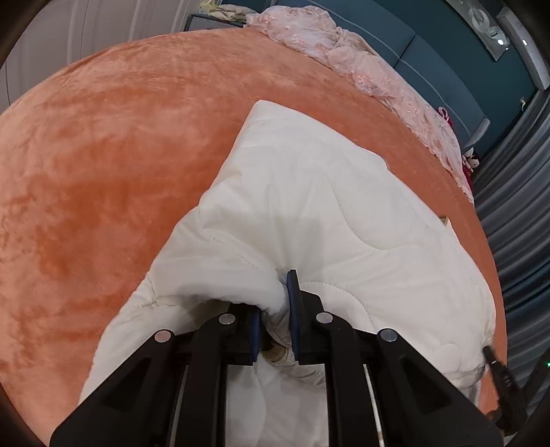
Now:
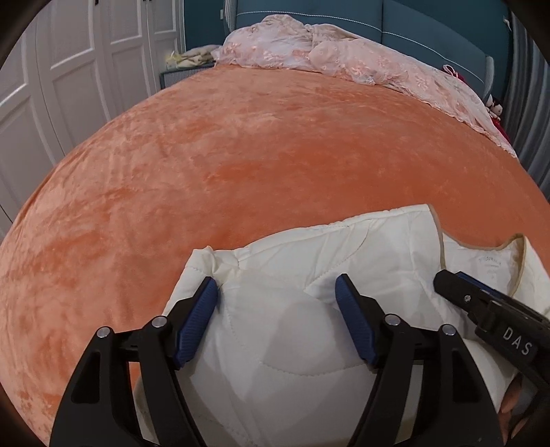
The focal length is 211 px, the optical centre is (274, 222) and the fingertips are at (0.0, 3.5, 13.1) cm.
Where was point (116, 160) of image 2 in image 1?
[179, 62]
